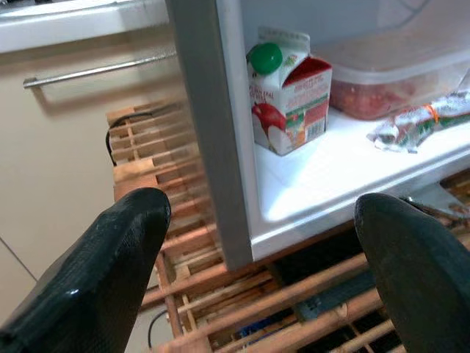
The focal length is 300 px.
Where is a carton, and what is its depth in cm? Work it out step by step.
Pixel: (288, 103)
Opposite edges: (289, 31), (289, 152)
Size in the image = 152 - 31 = 121 px
Real size: about 11.2 cm
Depth = focal length * real size / size in the image = 300 * 11.2 / 121 = 27.8 cm
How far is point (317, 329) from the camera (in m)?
0.197
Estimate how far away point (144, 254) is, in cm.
7.9
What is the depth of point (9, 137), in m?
0.509
